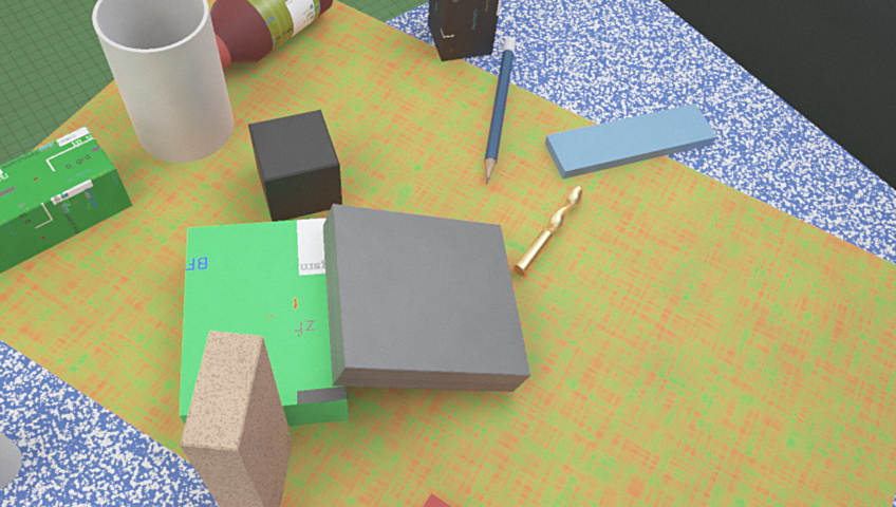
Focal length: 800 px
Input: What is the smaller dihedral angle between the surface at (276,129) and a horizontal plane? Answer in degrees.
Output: 0
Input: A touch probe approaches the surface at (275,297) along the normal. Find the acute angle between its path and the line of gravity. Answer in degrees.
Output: 0
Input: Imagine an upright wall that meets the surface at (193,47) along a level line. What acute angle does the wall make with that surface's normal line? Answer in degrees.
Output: 90
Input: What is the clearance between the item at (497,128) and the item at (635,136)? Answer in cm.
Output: 3
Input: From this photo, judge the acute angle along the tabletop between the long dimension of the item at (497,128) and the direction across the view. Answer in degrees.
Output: 81
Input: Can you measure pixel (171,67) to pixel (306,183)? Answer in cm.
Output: 10
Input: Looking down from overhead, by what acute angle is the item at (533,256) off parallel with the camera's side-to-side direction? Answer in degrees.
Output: 56
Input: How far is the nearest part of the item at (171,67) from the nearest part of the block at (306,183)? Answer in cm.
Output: 3
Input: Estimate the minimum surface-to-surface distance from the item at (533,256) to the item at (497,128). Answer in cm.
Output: 5
